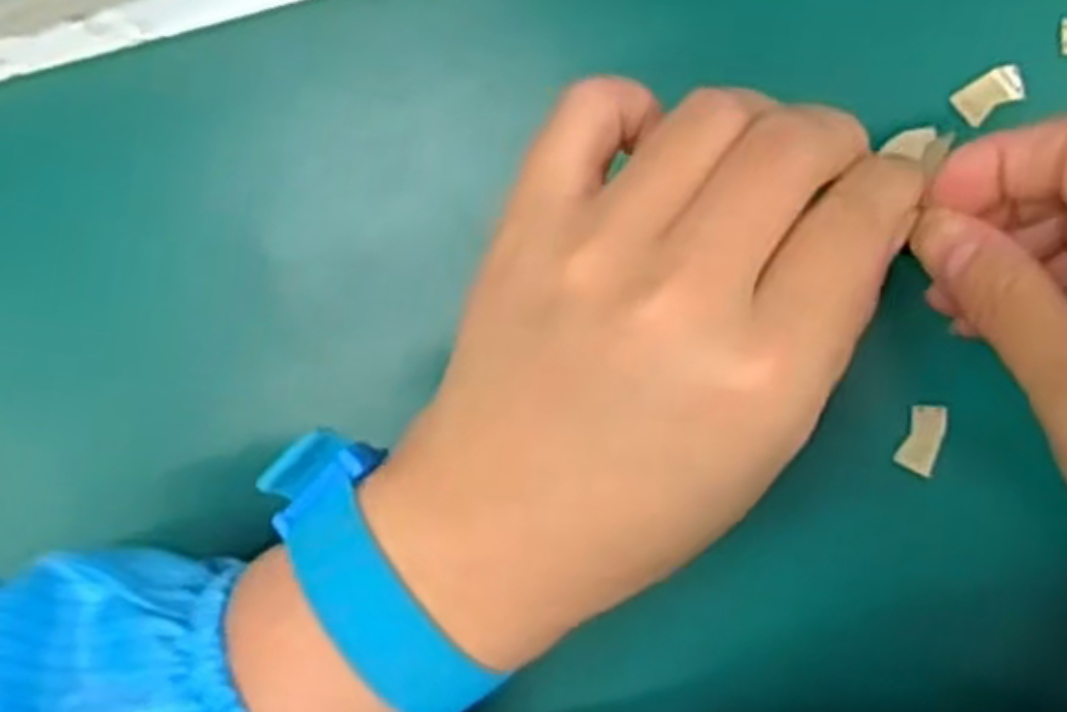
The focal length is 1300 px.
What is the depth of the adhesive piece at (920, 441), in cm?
38.6
